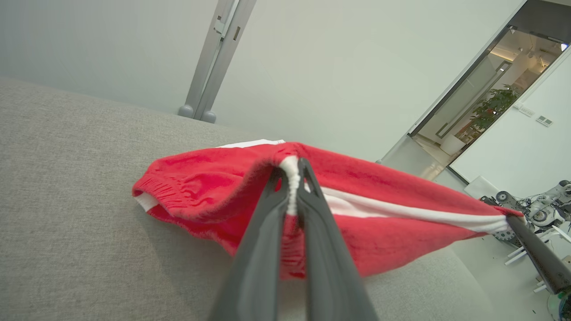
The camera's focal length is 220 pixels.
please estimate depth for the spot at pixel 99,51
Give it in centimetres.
Around 48.3 centimetres.
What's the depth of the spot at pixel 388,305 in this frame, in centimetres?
26.9 centimetres or so.
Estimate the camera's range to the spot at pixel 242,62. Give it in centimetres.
Estimated at 62.1 centimetres.
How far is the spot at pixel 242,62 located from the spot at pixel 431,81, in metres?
roughly 0.869 metres
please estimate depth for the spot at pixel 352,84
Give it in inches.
Around 32.3 inches.
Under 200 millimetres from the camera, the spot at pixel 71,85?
No
